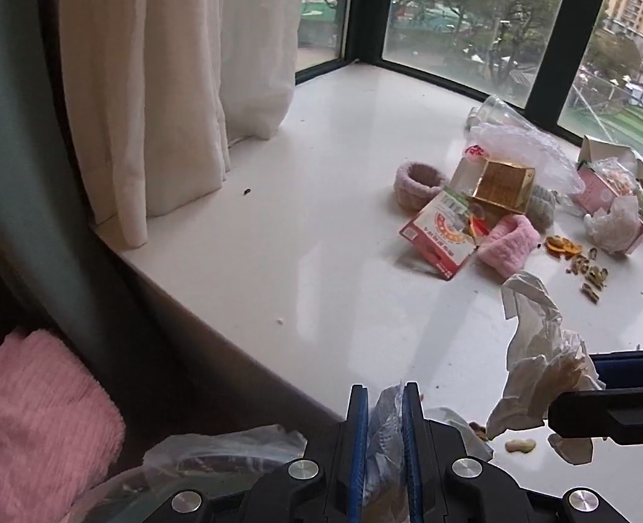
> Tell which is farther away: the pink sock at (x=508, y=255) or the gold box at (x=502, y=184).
the gold box
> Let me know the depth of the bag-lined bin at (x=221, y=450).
around 191 millimeters
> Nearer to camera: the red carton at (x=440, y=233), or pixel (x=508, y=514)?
pixel (x=508, y=514)
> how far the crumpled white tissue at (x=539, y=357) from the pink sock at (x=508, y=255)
around 341 millimeters
